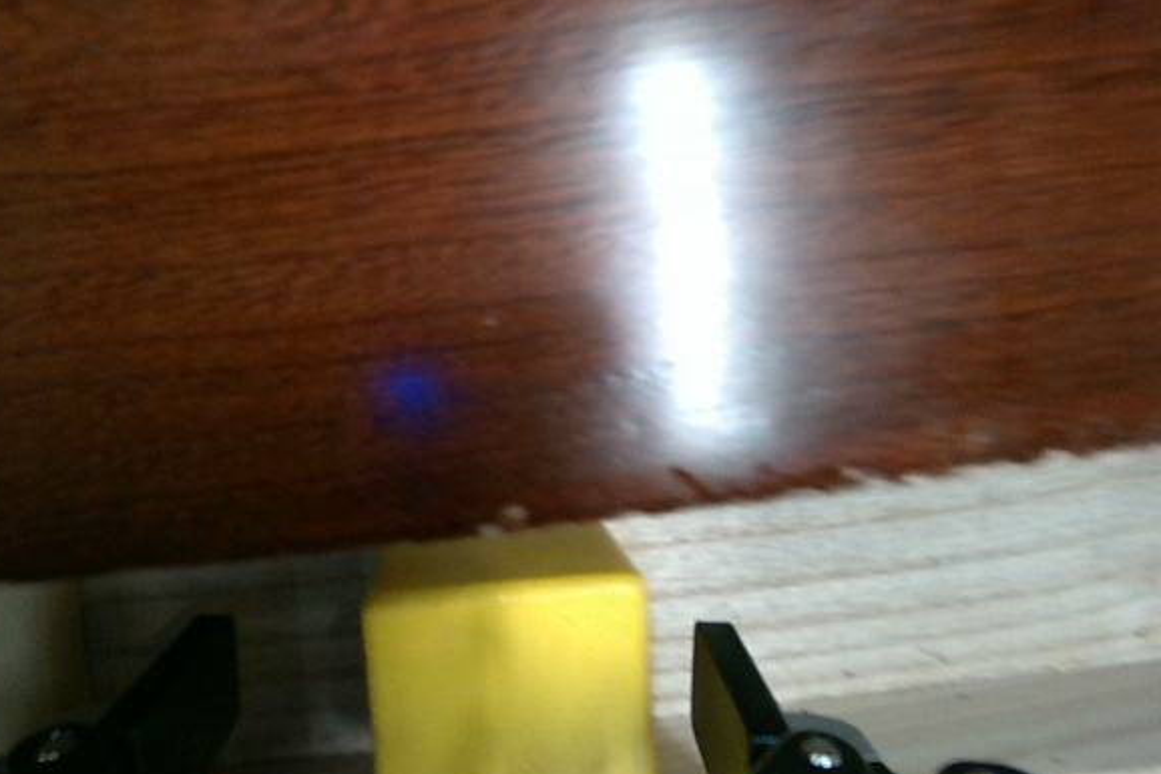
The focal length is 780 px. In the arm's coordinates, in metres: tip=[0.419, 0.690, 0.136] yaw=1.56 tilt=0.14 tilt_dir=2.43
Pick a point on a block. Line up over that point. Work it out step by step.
Block: pixel (509, 676)
Spot straight below the gripper: (472, 640)
Error right in the image ≈ 0.005 m
Error up in the image ≈ 0.006 m (as if seen from straight overhead; perspective puts the point's pixel below the landing spot)
Image right, in the arm's axes = (cos(yaw), sin(yaw)) = (cos(1.56), sin(1.56)) = (0.011, 1.000)
Image up, in the arm's axes = (-sin(yaw), cos(yaw)) = (-1.000, 0.011)
Move = error right × image right + error up × image up = 0.005 × (0.011, 1.000) + 0.006 × (-1.000, 0.011) = (-0.006, 0.005) m
New position = tip + move = (0.419, 0.690) + (-0.006, 0.005) = (0.413, 0.695) m
Length of the move = √((-0.006)² + 0.005²) = 0.008 m
Lined up already (within 0.02 m)? 0.008 < 0.02, so yes
